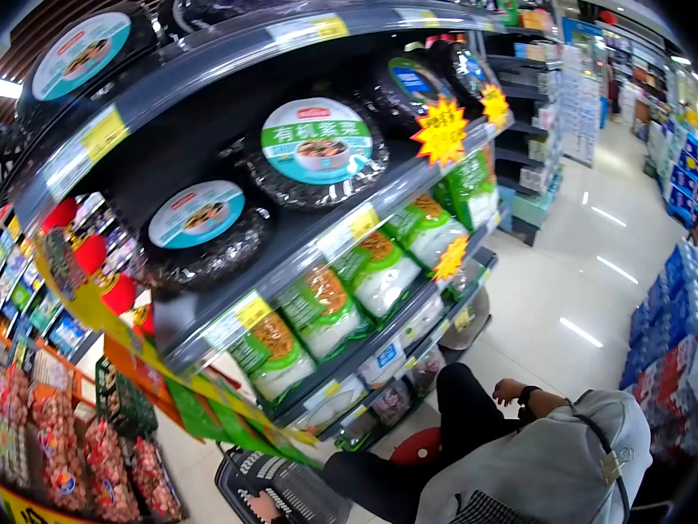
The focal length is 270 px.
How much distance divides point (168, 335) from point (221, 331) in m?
0.083

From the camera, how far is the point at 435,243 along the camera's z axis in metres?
0.622

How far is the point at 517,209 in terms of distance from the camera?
4.909 feet

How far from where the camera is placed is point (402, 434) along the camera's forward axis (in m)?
0.938

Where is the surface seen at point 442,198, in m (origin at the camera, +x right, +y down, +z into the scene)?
(0.259, -0.176, 0.693)

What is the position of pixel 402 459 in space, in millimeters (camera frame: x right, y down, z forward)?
(168, 590, 635)

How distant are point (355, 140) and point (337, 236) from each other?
0.449 ft

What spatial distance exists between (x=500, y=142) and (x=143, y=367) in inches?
70.06

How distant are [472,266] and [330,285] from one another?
53.7 cm

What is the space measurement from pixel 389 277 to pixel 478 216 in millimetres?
307

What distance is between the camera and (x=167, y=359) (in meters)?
0.251

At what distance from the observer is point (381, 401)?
845 mm

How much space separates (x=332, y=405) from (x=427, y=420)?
0.625 metres

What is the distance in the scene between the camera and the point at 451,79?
1.570ft

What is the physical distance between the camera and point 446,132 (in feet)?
1.298

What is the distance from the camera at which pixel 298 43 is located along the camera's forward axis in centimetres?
18.6

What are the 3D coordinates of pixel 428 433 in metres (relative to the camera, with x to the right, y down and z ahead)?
(0.250, 0.522, 0.677)

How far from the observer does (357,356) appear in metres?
0.537
